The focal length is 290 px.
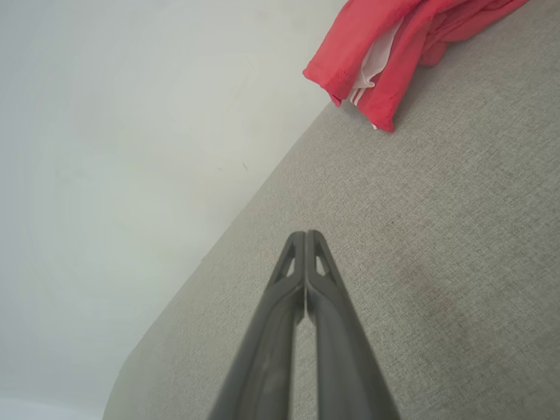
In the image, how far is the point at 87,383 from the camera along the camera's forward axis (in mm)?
853

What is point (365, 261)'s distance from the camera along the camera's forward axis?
19.4cm

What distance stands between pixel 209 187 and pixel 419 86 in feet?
1.530

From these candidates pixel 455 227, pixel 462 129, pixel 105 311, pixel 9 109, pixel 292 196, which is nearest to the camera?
pixel 455 227

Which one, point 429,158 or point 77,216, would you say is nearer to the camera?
point 429,158

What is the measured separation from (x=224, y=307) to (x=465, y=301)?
0.894ft

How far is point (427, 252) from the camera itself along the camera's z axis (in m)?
0.158

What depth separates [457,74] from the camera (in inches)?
8.61

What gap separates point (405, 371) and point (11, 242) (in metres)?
0.798

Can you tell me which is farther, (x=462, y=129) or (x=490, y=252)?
(x=462, y=129)

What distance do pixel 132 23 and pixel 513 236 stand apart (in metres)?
0.589

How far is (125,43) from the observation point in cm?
50.7

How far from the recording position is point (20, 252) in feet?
2.137

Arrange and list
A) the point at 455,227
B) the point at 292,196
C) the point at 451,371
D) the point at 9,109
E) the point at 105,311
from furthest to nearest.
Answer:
the point at 105,311 → the point at 9,109 → the point at 292,196 → the point at 455,227 → the point at 451,371

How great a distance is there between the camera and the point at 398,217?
0.190 meters

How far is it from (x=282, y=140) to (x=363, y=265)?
44.4cm

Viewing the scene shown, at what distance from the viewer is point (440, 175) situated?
17.9cm

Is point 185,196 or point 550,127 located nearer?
point 550,127

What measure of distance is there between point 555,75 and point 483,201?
88mm

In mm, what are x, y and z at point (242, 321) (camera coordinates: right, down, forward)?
(-36, 110, 281)

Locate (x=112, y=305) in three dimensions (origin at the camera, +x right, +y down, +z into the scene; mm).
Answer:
(-409, 236, 737)

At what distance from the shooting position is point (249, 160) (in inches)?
23.97

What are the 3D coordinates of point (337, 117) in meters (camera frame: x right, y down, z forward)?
(0.077, -0.123, 0.385)
